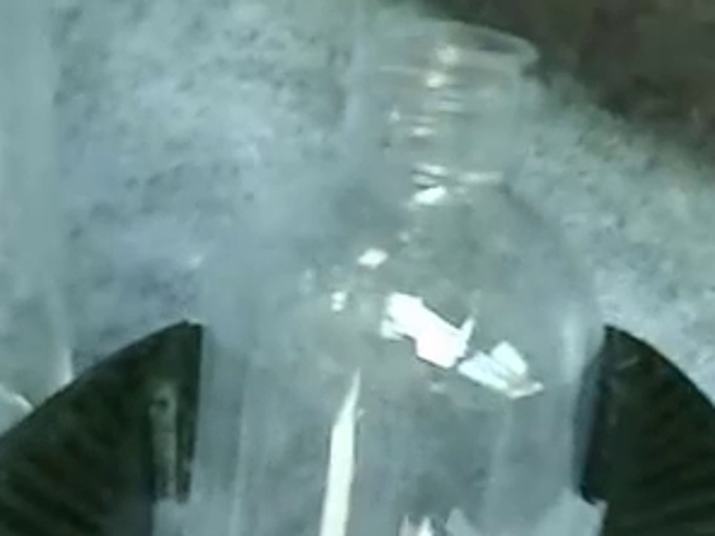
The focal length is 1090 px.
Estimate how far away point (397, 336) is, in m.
0.119
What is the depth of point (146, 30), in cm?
12.2
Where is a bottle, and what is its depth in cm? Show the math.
Position in the image: (402, 324)
Edge pixels: (207, 368), (571, 401)
Size in the image = sqrt((571 - 207)^2 + (401 - 368)^2) = 365 px
Physical size ≈ 4.1 cm
Distance from the camera = focal length * physical size / size in the image = 1090 * 4.1 / 365 = 12.2 cm
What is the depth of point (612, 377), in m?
0.114
